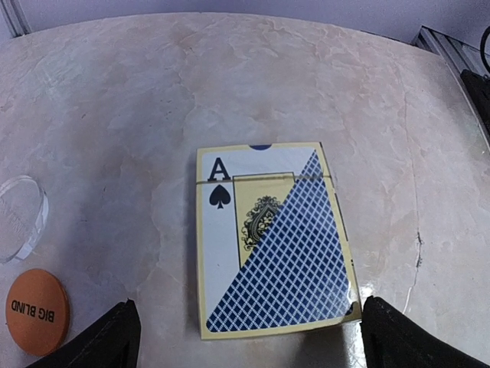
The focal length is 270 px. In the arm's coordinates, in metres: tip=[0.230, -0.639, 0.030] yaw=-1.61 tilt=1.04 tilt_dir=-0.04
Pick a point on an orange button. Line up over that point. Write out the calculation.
Orange button: at (38, 306)
Where the gripper would land: (249, 318)
Offset right in the image ≈ -0.112 m
Offset up in the image ≈ -0.004 m
Image right, in the arm's axes = (cos(yaw), sin(yaw)) = (cos(-1.61), sin(-1.61)) = (-0.039, -0.999)
Image up, in the arm's axes = (-sin(yaw), cos(yaw)) = (0.999, -0.039)
Move = offset right × image right + offset up × image up = -0.112 × (-0.039, -0.999) + (-0.004) × (0.999, -0.039) = (0.000, 0.112) m
Goal = tip + move = (0.230, -0.639) + (0.000, 0.112) = (0.230, -0.527) m
Distance to move = √(0.000² + 0.112²) = 0.112 m
Lined up before moving (within 0.02 m)? 0.112 ≥ 0.02, so no
